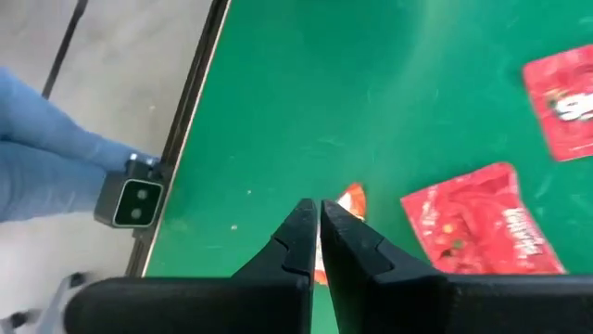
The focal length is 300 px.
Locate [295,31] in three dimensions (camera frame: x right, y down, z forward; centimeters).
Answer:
(0.0, -13.1, 29.3)

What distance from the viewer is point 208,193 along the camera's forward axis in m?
0.288

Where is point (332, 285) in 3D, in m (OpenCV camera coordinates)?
(0.011, 0.035, 0.087)

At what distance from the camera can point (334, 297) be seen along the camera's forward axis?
86mm

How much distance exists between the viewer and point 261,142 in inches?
11.06

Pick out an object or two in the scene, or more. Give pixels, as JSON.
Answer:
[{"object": "orange-red candy", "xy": [349, 201]}]

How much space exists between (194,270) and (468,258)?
0.742 feet

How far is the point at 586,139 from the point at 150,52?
1638 millimetres

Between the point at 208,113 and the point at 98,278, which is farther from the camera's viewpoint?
the point at 98,278

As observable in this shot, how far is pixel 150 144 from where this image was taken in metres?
1.342

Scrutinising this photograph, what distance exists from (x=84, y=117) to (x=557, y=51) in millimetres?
1806

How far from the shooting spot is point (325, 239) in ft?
0.304

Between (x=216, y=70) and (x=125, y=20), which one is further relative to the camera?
(x=125, y=20)

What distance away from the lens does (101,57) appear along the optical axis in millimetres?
1566

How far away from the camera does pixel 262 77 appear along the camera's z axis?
294 mm

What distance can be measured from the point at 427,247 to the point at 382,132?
0.095 m

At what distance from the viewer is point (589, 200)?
19.9 cm

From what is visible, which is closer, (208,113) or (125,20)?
(208,113)
